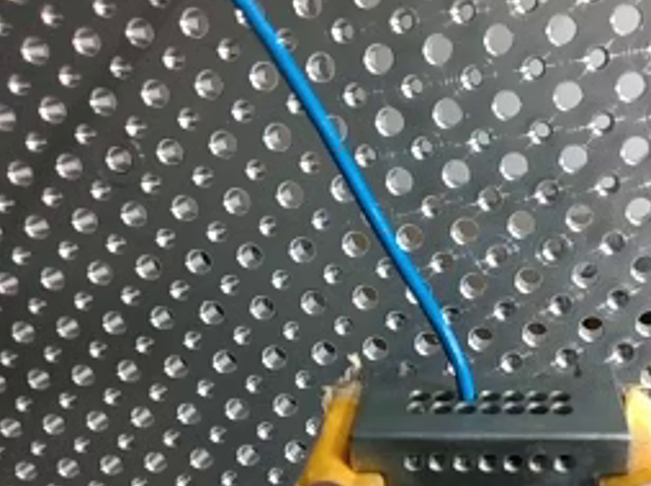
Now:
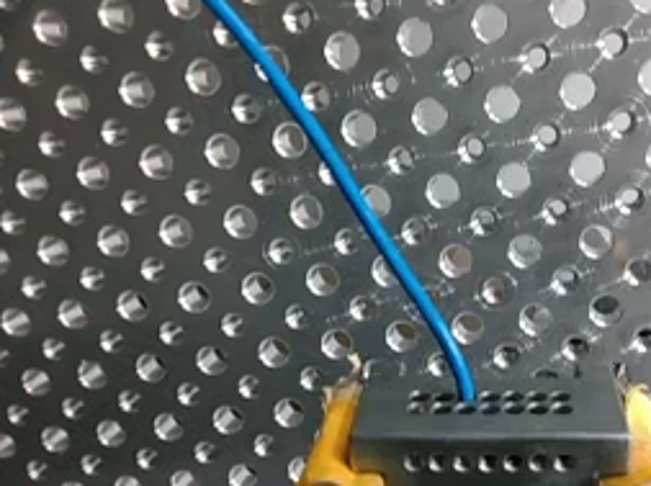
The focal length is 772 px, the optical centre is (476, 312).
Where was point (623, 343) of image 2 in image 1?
out of view
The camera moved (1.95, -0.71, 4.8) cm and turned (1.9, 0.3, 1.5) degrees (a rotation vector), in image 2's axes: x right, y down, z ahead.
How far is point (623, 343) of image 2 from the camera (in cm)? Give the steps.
Match in image 1: out of view, so can't triangulate
Depth by eye ≈ 22.1 cm
